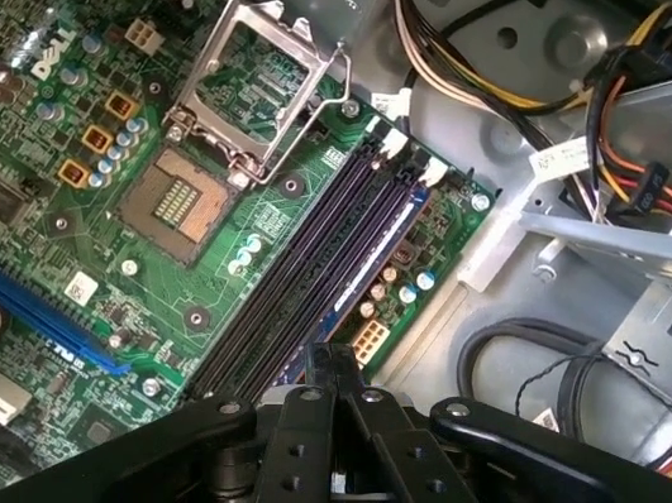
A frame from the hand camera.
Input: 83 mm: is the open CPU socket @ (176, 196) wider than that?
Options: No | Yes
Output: No
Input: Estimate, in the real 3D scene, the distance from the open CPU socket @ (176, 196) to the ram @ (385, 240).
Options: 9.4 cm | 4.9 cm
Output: 9.4 cm
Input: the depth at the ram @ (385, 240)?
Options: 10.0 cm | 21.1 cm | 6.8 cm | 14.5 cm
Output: 21.1 cm
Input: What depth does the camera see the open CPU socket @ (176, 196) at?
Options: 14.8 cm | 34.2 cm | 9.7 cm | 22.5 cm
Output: 22.5 cm
